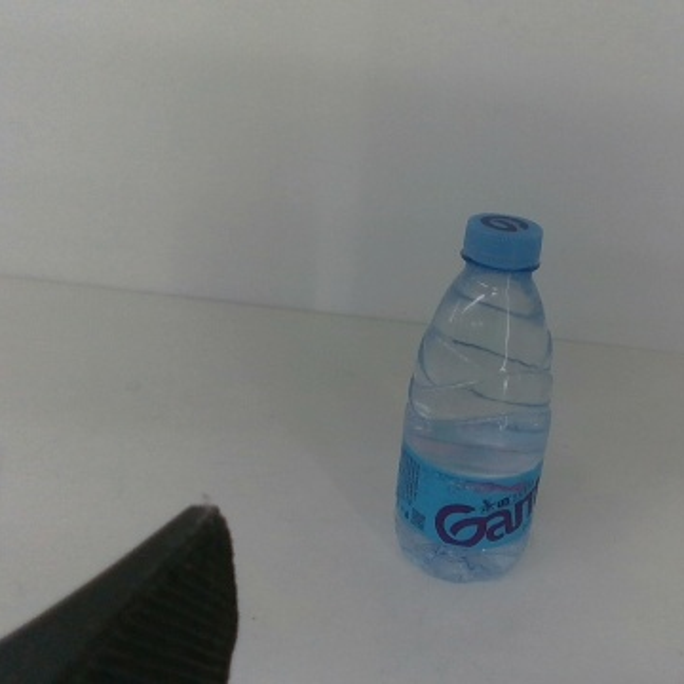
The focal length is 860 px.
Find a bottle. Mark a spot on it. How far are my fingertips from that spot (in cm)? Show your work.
Where the fingertips would meet: pixel (492, 578), depth: about 11.9 cm
Bottle: pixel (475, 437), depth: about 35.8 cm
Ahead = object depth - fingertip depth = 35.8 - 11.9 = 23.9 cm
Right of the fingertips: about 0.8 cm
Down from the fingertips: about 0.6 cm
Total distance = sqrt(ahead^2 + right^2 + down^2) = sqrt(23.9^2 + 0.8^2 + 0.6^2) = 23.9 cm
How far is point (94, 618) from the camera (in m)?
0.086
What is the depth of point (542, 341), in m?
0.363
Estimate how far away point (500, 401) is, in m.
0.355
